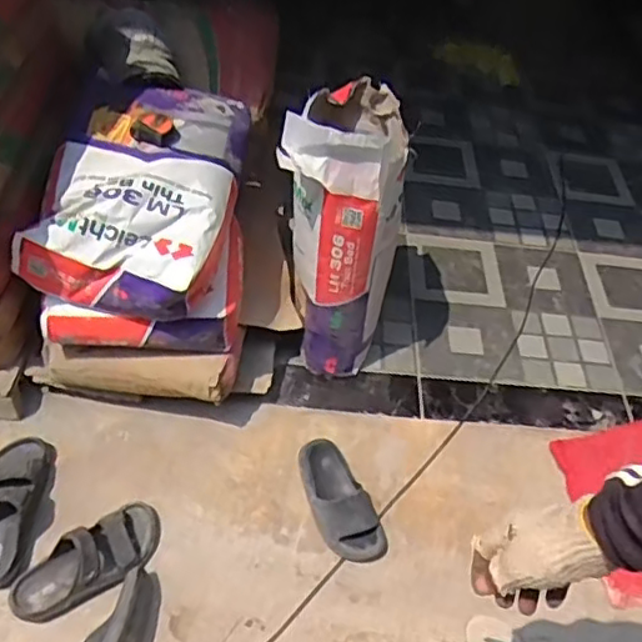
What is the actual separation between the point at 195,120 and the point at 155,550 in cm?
87.3

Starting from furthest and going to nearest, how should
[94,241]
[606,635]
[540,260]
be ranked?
[540,260] > [606,635] > [94,241]

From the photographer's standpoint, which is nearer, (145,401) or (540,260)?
(145,401)

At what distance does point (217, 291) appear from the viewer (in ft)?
4.629

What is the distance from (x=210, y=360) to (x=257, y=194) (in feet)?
2.023

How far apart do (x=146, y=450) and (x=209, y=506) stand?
0.595 ft

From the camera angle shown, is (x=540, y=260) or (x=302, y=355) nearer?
(x=302, y=355)

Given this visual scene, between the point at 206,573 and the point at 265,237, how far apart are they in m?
0.855

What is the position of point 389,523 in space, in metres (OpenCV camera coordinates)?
(0.148, 0.440, 1.550)

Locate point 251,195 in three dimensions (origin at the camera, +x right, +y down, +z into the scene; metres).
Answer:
(-0.183, -0.332, 1.888)

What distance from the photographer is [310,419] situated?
5.391 feet

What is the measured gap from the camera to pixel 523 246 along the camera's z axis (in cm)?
213.6

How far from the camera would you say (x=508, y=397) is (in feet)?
5.798

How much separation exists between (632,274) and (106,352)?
1.550m

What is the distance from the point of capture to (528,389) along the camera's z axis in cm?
179.2

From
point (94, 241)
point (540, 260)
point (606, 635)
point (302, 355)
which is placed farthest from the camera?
point (540, 260)

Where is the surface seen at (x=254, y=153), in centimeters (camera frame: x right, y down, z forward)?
(-17.1, -43.1, 182.8)

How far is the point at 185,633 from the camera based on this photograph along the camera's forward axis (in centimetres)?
138.4

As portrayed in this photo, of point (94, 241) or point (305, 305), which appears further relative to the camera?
point (305, 305)

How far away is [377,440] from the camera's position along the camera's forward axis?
5.328ft

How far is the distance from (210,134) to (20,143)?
0.359 m

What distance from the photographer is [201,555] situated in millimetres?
1477

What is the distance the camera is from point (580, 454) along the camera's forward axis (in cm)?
169.7
